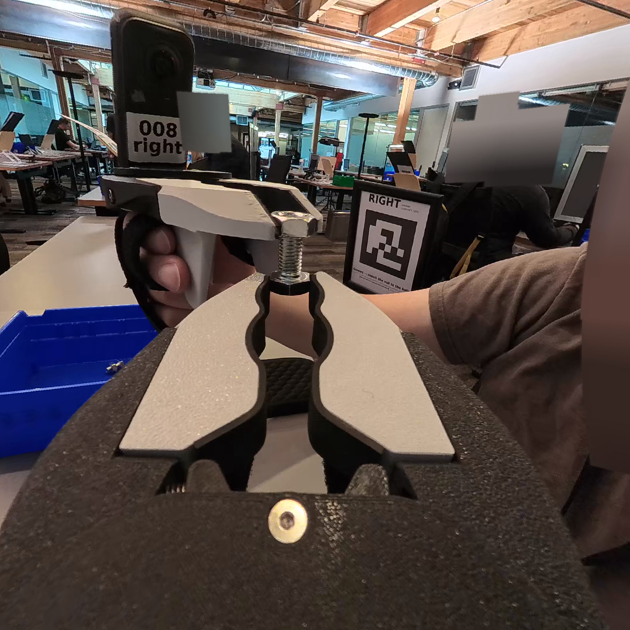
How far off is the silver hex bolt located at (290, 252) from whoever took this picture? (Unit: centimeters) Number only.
12
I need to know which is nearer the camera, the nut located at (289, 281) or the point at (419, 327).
nut located at (289, 281)
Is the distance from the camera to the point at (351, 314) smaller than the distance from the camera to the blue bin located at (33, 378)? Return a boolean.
True
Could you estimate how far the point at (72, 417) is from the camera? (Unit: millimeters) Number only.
66
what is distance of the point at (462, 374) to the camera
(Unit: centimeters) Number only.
63
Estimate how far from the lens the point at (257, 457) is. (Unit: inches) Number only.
17
